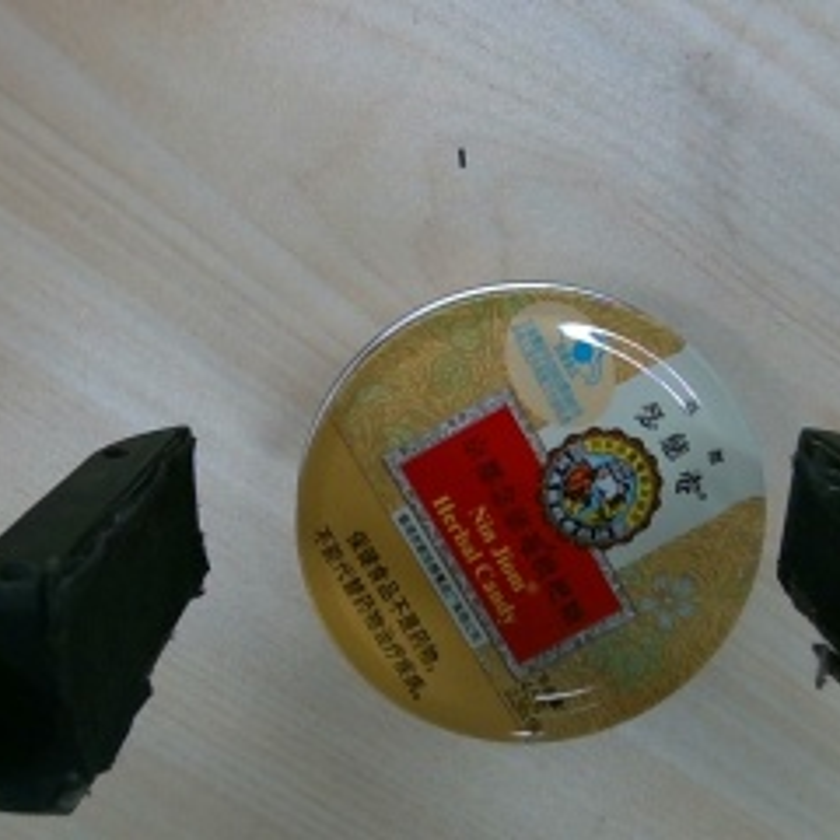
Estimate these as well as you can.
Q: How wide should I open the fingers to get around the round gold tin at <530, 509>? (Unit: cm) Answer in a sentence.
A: The round gold tin at <530, 509> measures 6.8 cm across.
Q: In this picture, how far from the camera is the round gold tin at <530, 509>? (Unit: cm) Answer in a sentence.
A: Along the camera's viewing axis, the round gold tin at <530, 509> is 11.1 cm out.
